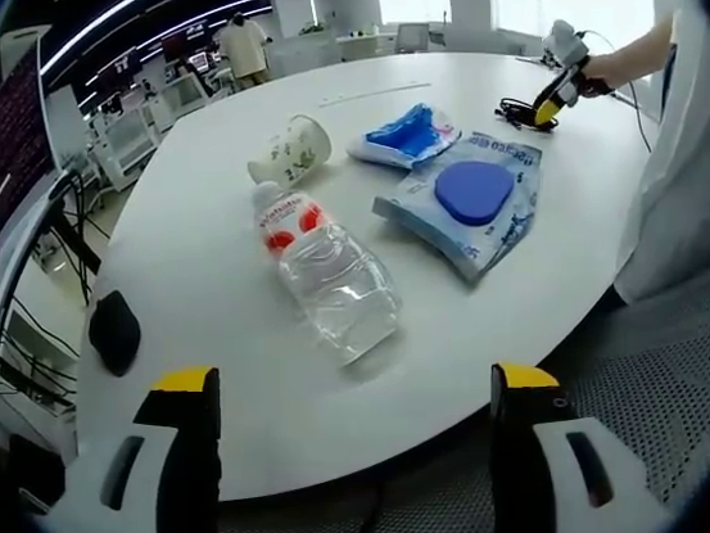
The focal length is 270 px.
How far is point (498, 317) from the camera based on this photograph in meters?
0.17

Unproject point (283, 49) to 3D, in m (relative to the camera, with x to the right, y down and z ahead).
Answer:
(-0.459, -1.355, 1.259)

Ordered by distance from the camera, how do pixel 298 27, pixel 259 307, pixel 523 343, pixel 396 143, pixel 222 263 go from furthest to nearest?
1. pixel 298 27
2. pixel 396 143
3. pixel 222 263
4. pixel 259 307
5. pixel 523 343

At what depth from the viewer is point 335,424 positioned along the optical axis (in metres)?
0.14

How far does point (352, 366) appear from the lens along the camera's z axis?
0.17 metres

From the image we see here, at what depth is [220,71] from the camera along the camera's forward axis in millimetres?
2287

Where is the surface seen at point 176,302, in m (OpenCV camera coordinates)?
(-0.169, 0.037, 0.216)

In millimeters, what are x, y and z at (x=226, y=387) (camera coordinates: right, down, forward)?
(-90, 86, 163)

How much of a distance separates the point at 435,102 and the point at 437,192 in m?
0.33

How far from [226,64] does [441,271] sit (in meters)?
3.51

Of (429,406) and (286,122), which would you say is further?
(286,122)

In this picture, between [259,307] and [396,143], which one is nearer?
[259,307]

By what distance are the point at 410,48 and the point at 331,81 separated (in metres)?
2.58

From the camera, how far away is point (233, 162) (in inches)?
15.10

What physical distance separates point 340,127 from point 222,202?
223 millimetres

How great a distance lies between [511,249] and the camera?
0.20 meters

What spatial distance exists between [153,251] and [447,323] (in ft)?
1.10

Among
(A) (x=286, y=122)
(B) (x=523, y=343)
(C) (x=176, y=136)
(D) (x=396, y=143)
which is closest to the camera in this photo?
(B) (x=523, y=343)

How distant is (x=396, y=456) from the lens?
12.5 cm

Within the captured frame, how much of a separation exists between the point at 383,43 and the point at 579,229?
3.52 m

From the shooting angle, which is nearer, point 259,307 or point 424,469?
point 424,469

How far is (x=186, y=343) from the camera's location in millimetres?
188

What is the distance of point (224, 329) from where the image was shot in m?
0.19
